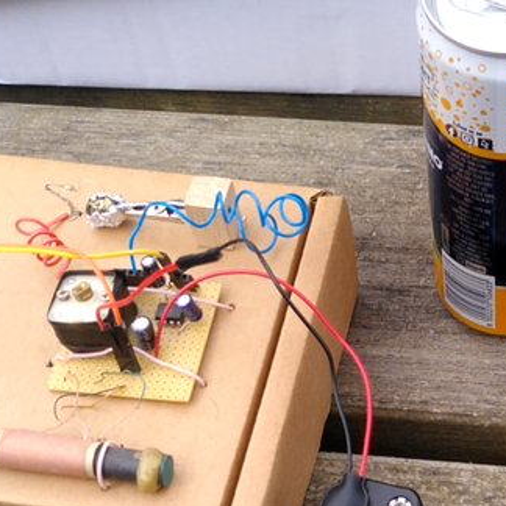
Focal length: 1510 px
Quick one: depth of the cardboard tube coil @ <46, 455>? It's 46.2 centimetres away.
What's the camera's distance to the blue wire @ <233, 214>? 50.6 centimetres or so.
